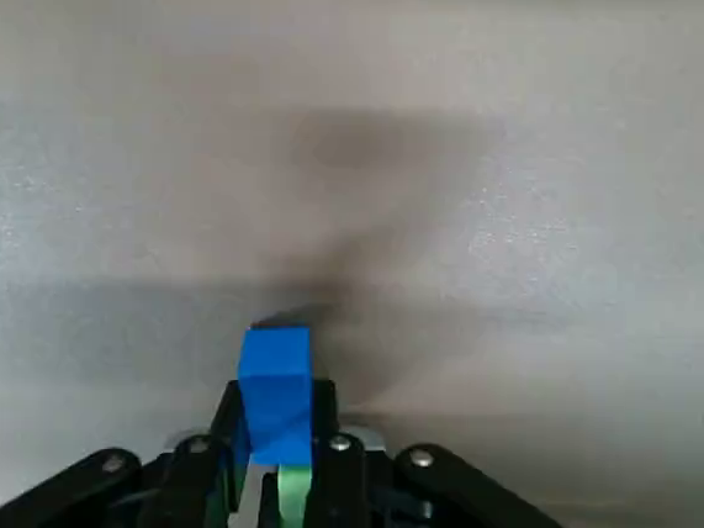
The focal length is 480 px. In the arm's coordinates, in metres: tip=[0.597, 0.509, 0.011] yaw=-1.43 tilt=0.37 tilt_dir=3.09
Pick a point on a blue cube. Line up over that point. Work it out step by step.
Blue cube: pixel (276, 386)
Where the gripper would land: (284, 401)
Error right in the image ≈ 0.001 m
Error up in the image ≈ 0.029 m
Image right, in the arm's axes = (cos(yaw), sin(yaw)) = (cos(-1.43), sin(-1.43)) = (0.140, -0.990)
Image up, in the arm's axes = (-sin(yaw), cos(yaw)) = (0.990, 0.140)
Move = error right · image right + error up · image up = 0.001 · (0.140, -0.990) + 0.029 · (0.990, 0.140) = (0.029, 0.003) m
Goal = tip + move = (0.597, 0.509) + (0.029, 0.003) = (0.626, 0.512) m
Length of the move = √(0.029² + 0.003²) = 0.029 m
Lined up already (within 0.02 m)? 0.029 ≥ 0.02, so no
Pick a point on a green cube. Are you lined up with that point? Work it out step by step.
Green cube: pixel (291, 491)
Where the gripper would land: (284, 401)
Error right in the image ≈ 0.005 m
Error up in the image ≈ -0.010 m
Image right, in the arm's axes = (cos(yaw), sin(yaw)) = (cos(-1.43), sin(-1.43)) = (0.140, -0.990)
Image up, in the arm's axes = (-sin(yaw), cos(yaw)) = (0.990, 0.140)
Move = error right · image right + error up · image up = 0.005 · (0.140, -0.990) + (-0.010) · (0.990, 0.140) = (-0.009, -0.006) m
Goal = tip + move = (0.597, 0.509) + (-0.009, -0.006) = (0.588, 0.503) m
Length of the move = √((-0.009)² + (-0.006)²) = 0.011 m
Lined up (within 0.02 m)? 0.011 < 0.02, so yes
